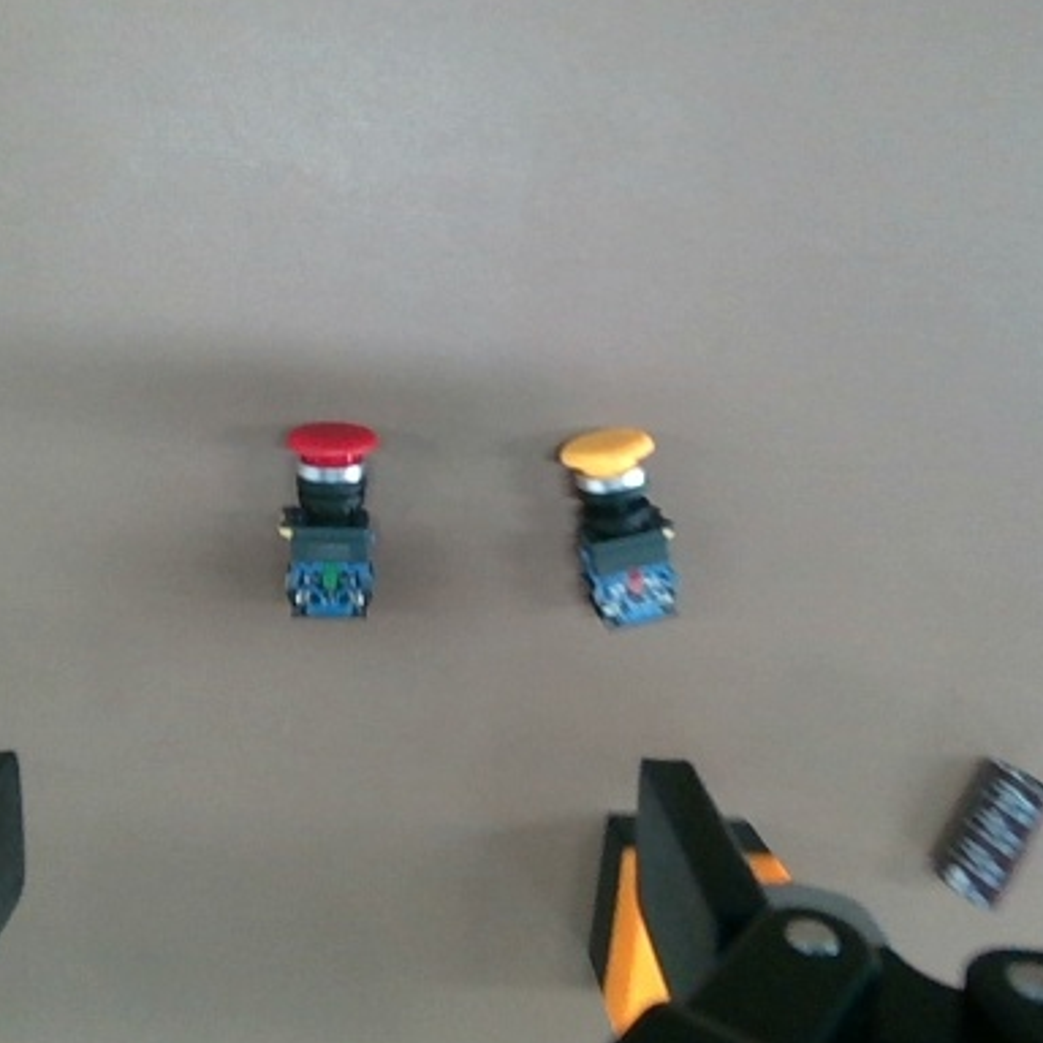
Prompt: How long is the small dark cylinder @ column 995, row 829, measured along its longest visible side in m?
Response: 0.064

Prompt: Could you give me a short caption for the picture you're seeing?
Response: Two mushroom-head push buttons on a plain surface in front of a robot gripper.

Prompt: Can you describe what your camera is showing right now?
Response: I see two push buttons, one with a red cap and one with a yellow-orange cap, lying on a plain grey-brown surface, with a dark cylinder, a black-and-orange object and parts of my gripper nearer the bottom.

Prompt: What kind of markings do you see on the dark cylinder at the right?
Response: Pale, blurry printed markings

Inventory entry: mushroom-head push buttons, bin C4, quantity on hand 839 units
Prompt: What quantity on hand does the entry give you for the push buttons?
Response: 839 units

